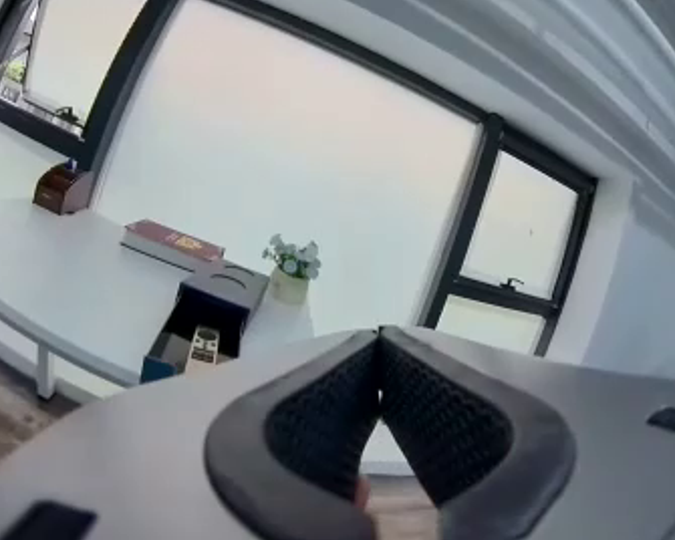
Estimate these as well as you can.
Input: Let me know the depth of the black box near (192, 319). Measure in m. Return JSON.
Output: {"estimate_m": 0.59}
Input: How far away from the viewer does point (103, 65) sit (m)? Return JSON.
Output: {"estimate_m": 1.01}
Input: In this picture, how far from the camera is point (399, 192) (m)? Return JSON.
Output: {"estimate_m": 1.37}
